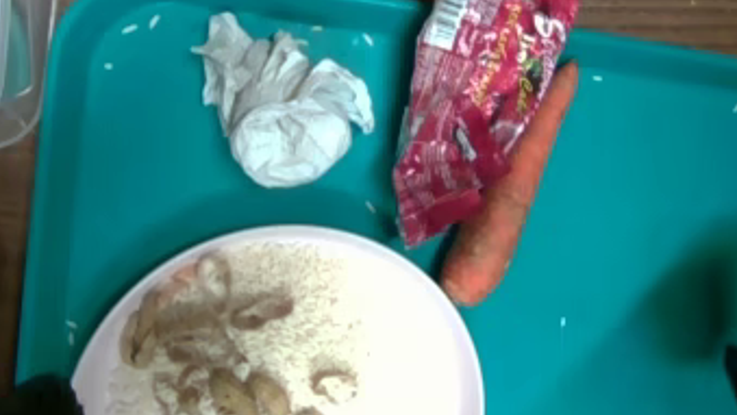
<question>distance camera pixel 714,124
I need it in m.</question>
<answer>0.373</answer>
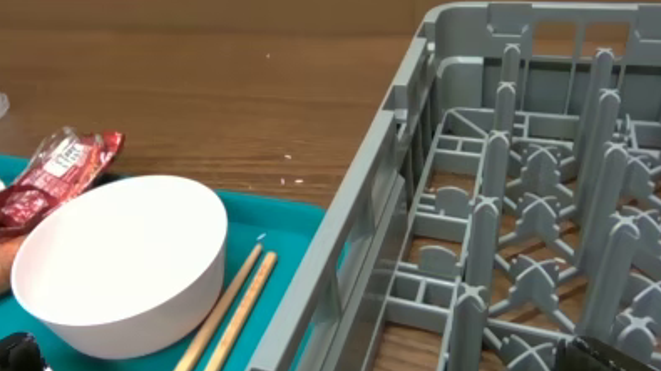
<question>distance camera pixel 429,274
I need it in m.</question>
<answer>0.316</answer>
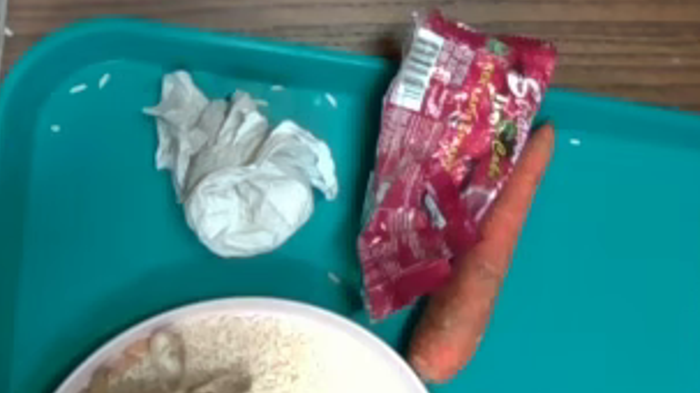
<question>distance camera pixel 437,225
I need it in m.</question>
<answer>0.322</answer>
